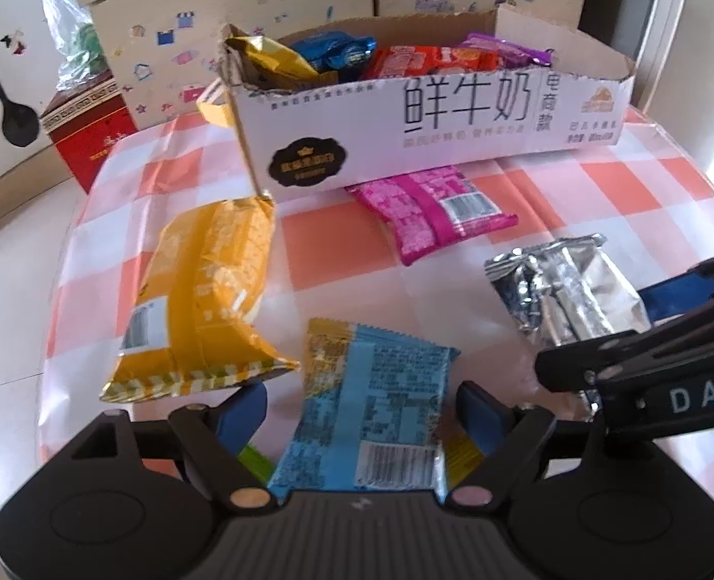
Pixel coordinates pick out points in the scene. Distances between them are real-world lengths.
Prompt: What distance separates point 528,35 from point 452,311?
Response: That's roughly 30.6cm.

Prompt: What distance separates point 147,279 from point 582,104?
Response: That's roughly 27.3cm.

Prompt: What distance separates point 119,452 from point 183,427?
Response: That's roughly 1.8cm.

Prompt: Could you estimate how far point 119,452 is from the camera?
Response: The camera is 6.8cm from point 119,452.

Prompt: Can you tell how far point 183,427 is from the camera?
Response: Close to 8.2cm.

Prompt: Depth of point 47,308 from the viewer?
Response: It's about 54.3cm away.

